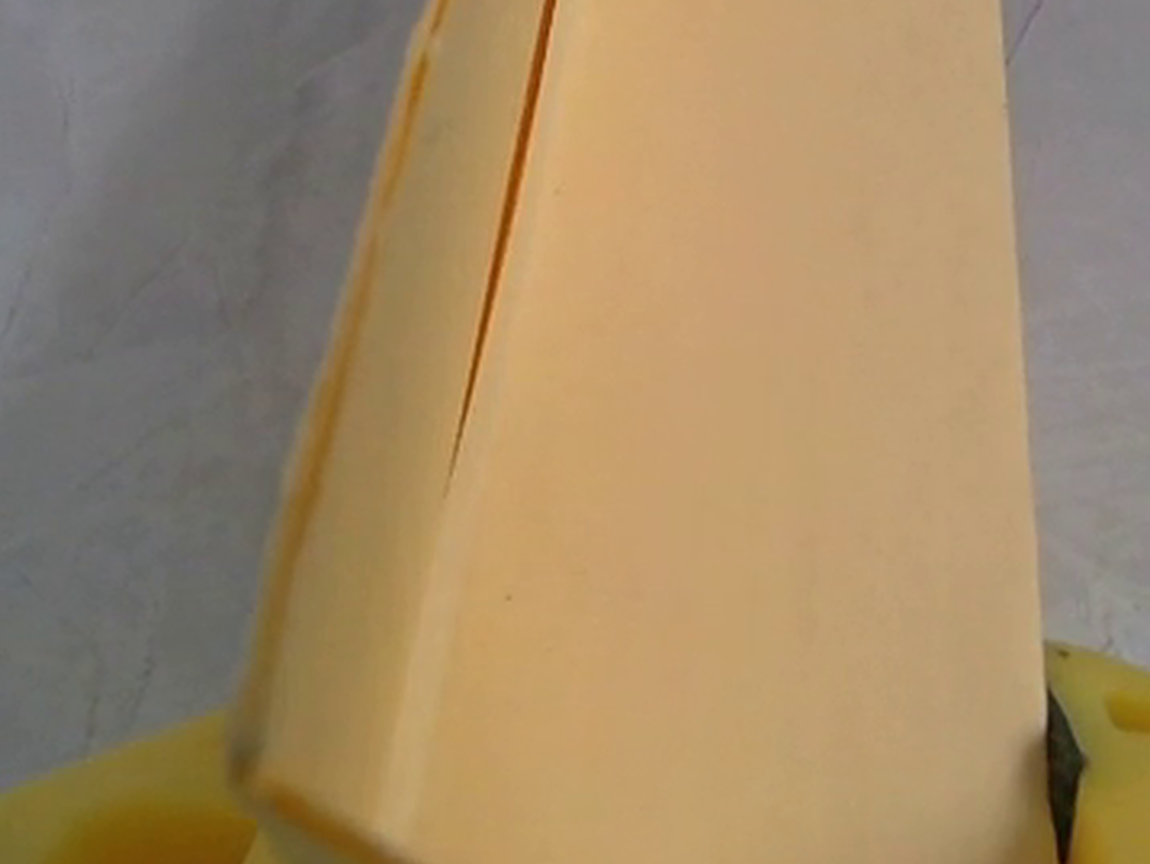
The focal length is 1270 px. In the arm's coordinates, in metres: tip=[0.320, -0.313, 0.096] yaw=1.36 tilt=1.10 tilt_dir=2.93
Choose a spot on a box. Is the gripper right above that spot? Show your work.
Box: pixel (750, 451)
Spot straight below the gripper: (712, 735)
Error right in the image: about 0.003 m
Error up in the image: about 0.011 m
Image right, in the arm's axes = (cos(yaw), sin(yaw)) = (cos(1.36), sin(1.36)) = (0.209, 0.978)
Image up, in the arm's axes = (-sin(yaw), cos(yaw)) = (-0.978, 0.209)
Move = error right * image right + error up * image up = 0.003 * (0.209, 0.978) + 0.011 * (-0.978, 0.209) = (-0.010, 0.005) m
New position = tip + move = (0.320, -0.313) + (-0.010, 0.005) = (0.310, -0.308) m
Length of the move = sqrt((-0.010)^2 + 0.005^2) = 0.011 m
Lined up (within 0.02 m)? 0.011 < 0.02, so yes
